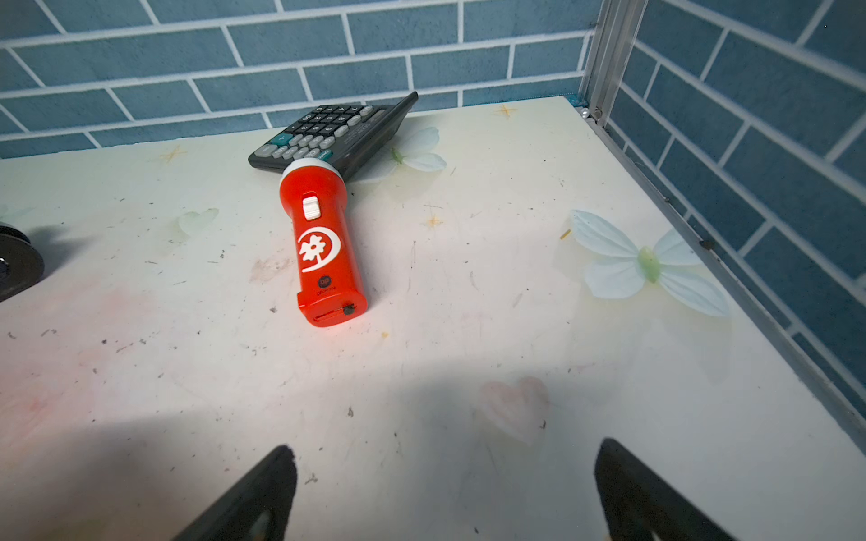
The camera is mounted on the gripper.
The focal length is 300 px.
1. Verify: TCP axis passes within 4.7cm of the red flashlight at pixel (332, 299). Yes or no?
no
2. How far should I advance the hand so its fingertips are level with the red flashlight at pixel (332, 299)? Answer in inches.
Around 3.5in to go.
